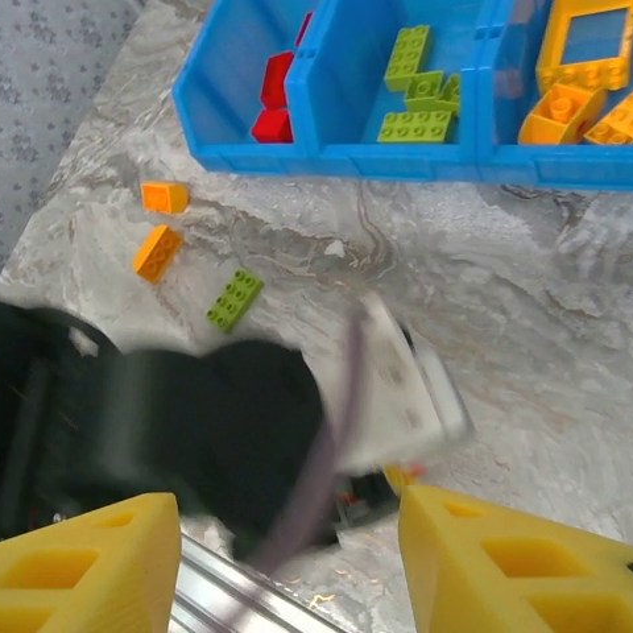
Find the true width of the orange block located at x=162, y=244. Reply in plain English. Side to side, the width of the orange block located at x=162, y=244 is about 3.6 centimetres.
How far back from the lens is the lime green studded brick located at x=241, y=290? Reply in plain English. From where the picture was taken, the lime green studded brick located at x=241, y=290 is about 51.1 centimetres away.
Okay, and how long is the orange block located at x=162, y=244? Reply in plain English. The true length of the orange block located at x=162, y=244, not its pixel size, is 6.1 centimetres.
